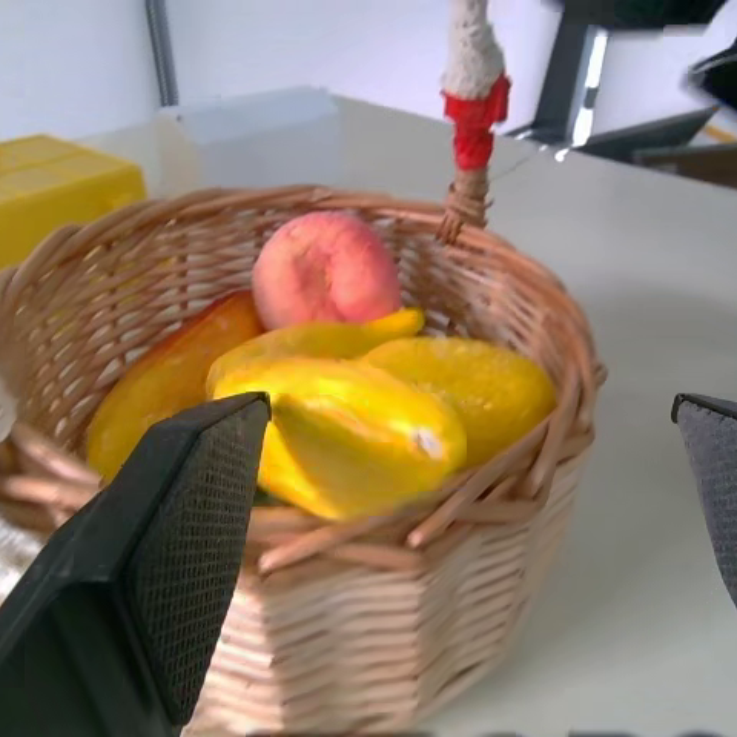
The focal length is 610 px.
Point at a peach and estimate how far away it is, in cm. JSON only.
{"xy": [327, 267], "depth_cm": 24.5}
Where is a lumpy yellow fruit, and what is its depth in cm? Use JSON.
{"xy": [498, 390], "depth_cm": 18.7}
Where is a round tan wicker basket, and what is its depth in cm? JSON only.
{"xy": [361, 622], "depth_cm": 14.9}
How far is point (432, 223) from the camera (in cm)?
26.4
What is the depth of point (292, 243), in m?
0.24
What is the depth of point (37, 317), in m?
0.22
